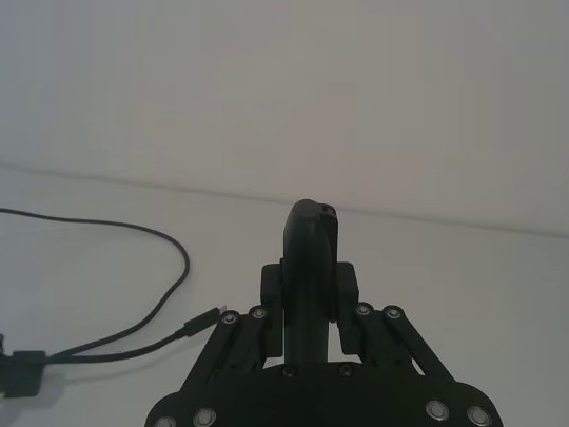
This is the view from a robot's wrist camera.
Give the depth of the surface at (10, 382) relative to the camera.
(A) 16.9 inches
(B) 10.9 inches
B

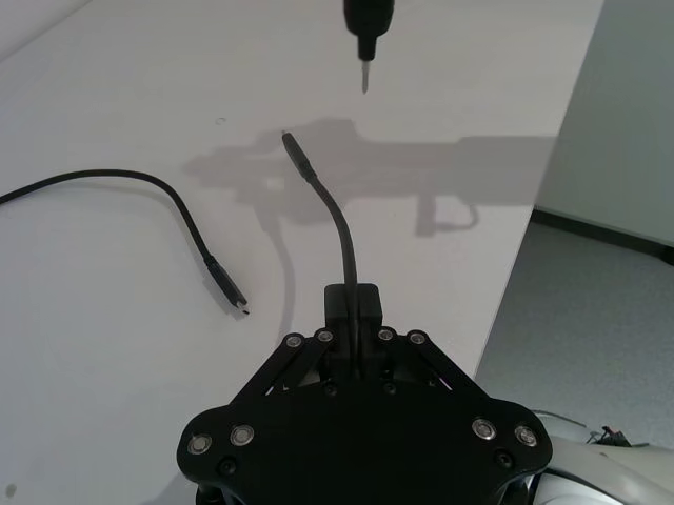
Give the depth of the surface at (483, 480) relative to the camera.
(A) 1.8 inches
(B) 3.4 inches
B

